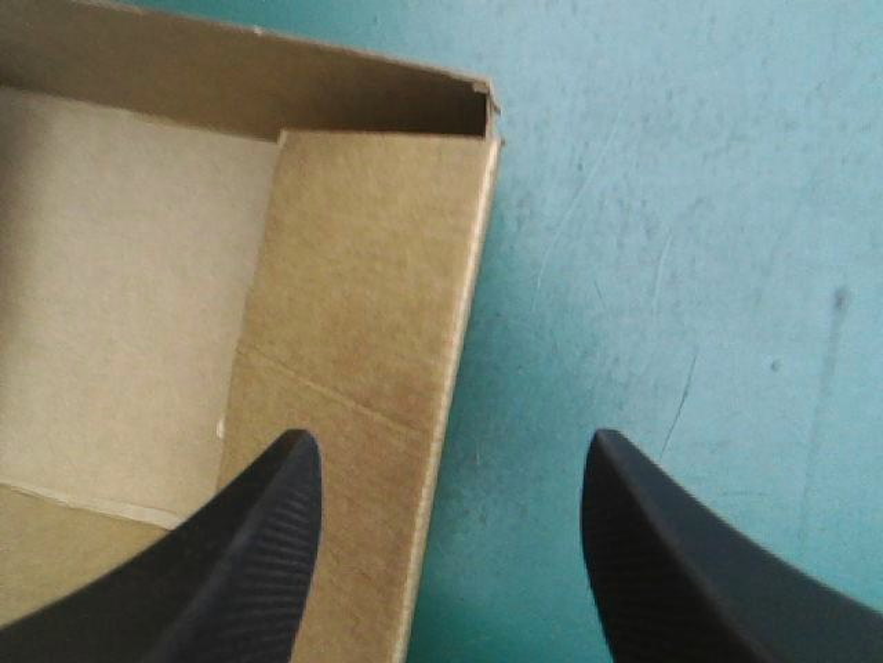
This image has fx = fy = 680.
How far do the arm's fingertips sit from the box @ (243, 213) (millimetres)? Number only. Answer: 213
